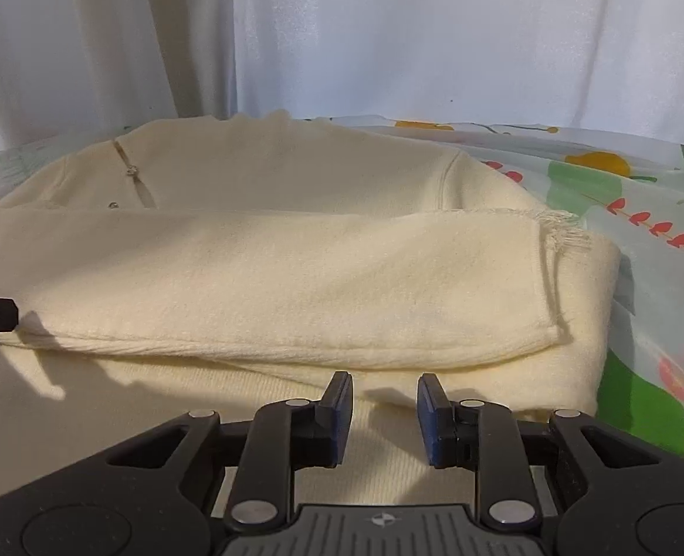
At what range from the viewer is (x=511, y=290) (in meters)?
0.184

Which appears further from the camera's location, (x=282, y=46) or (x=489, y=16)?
(x=282, y=46)

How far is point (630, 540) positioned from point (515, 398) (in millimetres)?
117

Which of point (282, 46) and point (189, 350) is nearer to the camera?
point (189, 350)

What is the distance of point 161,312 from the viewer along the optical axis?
0.672ft

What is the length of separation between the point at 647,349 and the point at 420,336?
0.399ft

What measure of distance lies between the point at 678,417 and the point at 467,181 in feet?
0.621

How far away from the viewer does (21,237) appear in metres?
0.271

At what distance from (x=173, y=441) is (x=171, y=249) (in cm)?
17.7

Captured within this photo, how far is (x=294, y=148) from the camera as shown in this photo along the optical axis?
311mm

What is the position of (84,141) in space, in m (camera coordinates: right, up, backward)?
(-0.266, 0.138, -0.376)

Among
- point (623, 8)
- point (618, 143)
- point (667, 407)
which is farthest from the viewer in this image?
point (618, 143)

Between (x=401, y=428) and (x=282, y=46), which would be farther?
(x=282, y=46)

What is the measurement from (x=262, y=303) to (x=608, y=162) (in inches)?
12.20

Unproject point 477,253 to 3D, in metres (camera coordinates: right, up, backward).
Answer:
(0.065, 0.012, -0.204)

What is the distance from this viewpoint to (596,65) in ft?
1.014

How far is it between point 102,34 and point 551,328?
43.2 centimetres

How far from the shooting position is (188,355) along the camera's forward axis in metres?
0.186

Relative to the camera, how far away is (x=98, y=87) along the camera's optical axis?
14.31 inches

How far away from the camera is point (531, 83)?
343 mm

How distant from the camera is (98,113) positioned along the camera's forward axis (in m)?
0.388

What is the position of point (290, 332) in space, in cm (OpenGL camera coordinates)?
(-2.2, -2.3, -18.9)

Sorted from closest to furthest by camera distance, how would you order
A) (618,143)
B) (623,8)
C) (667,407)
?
(667,407), (623,8), (618,143)
